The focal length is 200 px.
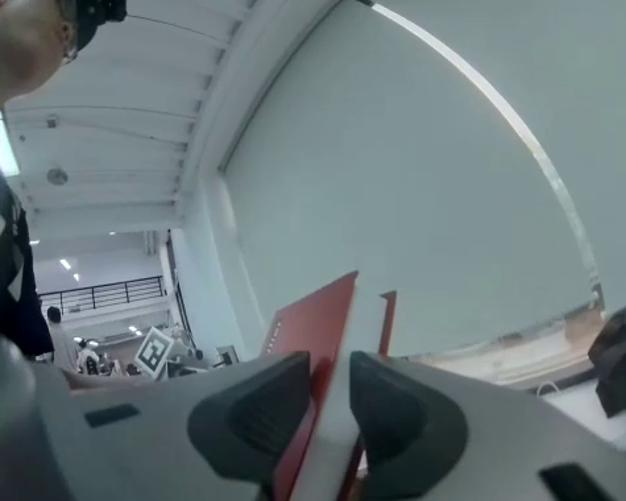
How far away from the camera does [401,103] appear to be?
24.11 inches

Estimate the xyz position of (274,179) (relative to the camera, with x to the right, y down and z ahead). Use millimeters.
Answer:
(-239, -435, 1195)

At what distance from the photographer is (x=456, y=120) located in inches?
19.28

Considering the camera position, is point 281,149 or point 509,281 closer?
point 509,281

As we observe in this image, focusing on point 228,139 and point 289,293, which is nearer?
point 289,293

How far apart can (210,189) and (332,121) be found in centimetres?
130.5

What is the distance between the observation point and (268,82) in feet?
3.84

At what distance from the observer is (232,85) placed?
3.789ft

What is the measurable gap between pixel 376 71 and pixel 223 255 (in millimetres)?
1499

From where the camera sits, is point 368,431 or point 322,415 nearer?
point 368,431

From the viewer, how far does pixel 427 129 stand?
1.852ft

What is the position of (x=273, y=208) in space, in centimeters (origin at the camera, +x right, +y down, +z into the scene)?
(-24.8, -25.9, 123.0)

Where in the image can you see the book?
(315, 314)

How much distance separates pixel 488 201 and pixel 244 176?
1530 mm

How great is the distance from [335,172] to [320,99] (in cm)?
42.2

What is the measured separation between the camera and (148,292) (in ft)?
16.02

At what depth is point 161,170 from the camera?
5.908ft

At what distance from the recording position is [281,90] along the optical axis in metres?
1.10
